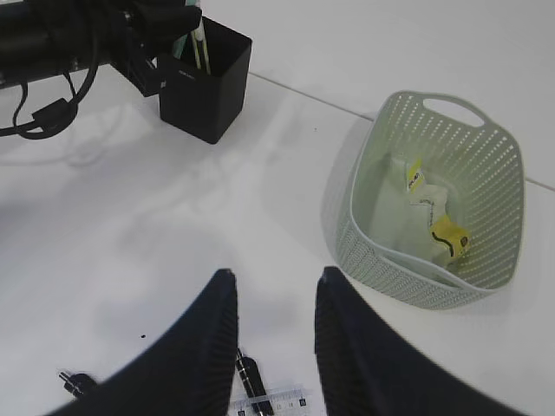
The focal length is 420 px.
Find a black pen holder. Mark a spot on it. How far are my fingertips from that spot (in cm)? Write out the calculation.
Where the fingertips would meet: pixel (275, 280), depth ≈ 12.1 cm
Black pen holder: pixel (201, 103), depth ≈ 44.7 cm
Forward = object depth − fingertip depth = 44.7 − 12.1 = 32.6 cm
Right of the fingertips ≈ -8.0 cm
Down from the fingertips ≈ -11.7 cm
Total distance = √(forward² + right² + down²) = √(32.6² + (-8.0)² + (-11.7)²) = 35.5 cm
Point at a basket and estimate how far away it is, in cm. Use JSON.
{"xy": [474, 160], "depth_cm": 48.3}
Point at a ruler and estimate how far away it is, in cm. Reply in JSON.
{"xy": [291, 402], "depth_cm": 34.8}
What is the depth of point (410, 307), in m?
0.417
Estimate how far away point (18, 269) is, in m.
0.377
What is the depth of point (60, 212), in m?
0.414
